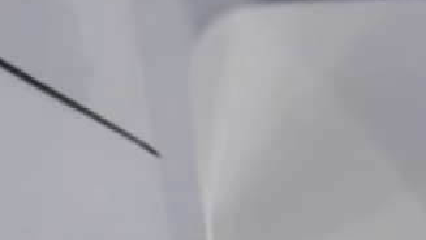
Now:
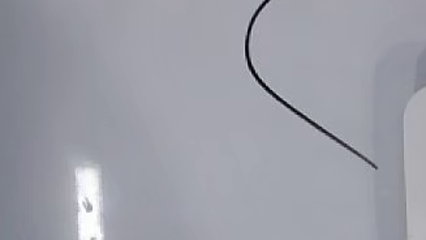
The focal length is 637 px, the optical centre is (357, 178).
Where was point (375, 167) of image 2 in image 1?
[154, 153]
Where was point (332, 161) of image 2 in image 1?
[68, 143]
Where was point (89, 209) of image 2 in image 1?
out of view
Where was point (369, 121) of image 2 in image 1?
[133, 69]
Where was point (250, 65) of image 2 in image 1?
out of view
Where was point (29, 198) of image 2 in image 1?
out of view
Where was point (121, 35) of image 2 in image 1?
out of view
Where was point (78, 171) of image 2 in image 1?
out of view
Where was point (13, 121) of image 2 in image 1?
out of view
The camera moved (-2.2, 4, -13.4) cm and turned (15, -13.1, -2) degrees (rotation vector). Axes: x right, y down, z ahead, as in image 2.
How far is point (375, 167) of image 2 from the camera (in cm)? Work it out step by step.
Match in image 1: (154, 153)
Lens distortion: small
With the camera's turn undone = (154, 153) rotated by (-15, 13.1, 2) degrees = (302, 316)
Disparity in y = 316 - 167 = 149 px
Pixels from centre = 316 - 178 = 138 px
Depth = (focal length * move down - pixels from centre * move ahead) / disparity = (637 * 4 - 138 * (-13.4)) / 149 = (2548 - (-1849.2)) / 149 = 4397.2 / 149 = 29.5 cm
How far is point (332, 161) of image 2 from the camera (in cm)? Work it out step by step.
Match in image 1: (68, 143)
Lens distortion: small
With the camera's turn undone = (68, 143) rotated by (-15, 13.1, 2) degrees = (225, 302)
Disparity in y = 302 - 161 = 141 px
Pixels from centre = 302 - 178 = 124 px
Depth = (focal length * move down - pixels from centre * move ahead) / disparity = (637 * 4 - 124 * (-13.4)) / 141 = (2548 - (-1661.6)) / 141 = 4209.6 / 141 = 29.9 cm
